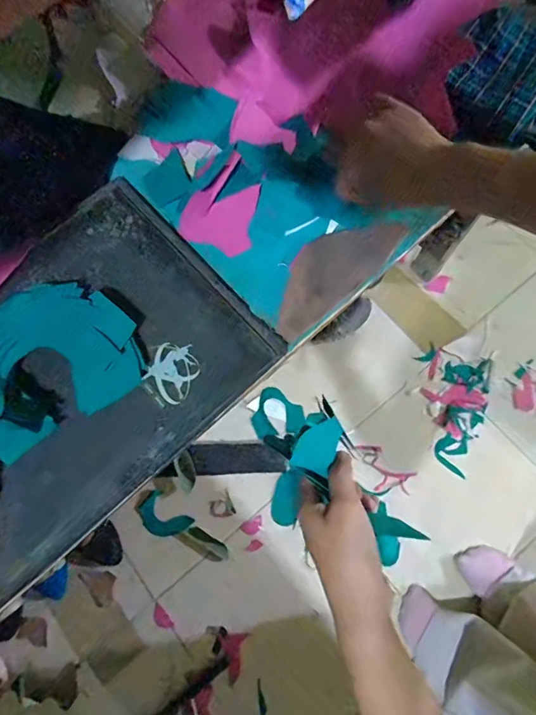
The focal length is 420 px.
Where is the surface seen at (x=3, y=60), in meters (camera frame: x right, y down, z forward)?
(-0.271, -0.304, 0.426)

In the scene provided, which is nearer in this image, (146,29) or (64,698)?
(146,29)

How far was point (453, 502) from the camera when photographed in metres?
0.90

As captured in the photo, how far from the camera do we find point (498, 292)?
3.256 ft

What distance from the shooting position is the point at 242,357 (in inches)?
13.92

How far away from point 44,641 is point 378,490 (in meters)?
0.76

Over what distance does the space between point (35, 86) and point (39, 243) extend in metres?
0.18

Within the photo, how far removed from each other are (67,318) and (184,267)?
10.9 cm

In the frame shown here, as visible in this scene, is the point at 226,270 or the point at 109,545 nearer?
the point at 226,270

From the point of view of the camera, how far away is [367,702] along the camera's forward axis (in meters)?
0.24

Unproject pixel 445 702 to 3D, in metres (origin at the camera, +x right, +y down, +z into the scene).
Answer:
(0.314, 0.610, 0.739)

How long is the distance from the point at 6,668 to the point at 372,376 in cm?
98.1

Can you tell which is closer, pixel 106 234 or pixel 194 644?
pixel 106 234

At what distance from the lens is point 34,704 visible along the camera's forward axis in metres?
0.83

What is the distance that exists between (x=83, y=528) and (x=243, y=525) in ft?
2.04

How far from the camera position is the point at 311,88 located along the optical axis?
16.39 inches

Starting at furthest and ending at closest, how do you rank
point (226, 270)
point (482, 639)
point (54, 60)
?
1. point (482, 639)
2. point (54, 60)
3. point (226, 270)

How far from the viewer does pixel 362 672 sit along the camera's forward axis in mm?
241

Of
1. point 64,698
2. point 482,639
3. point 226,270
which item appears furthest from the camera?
point 64,698

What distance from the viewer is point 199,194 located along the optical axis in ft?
1.31

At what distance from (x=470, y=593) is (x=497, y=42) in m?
0.91

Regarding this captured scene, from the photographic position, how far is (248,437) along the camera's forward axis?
94.9 cm

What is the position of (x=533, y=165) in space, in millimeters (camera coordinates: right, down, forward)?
(179, -129, 281)
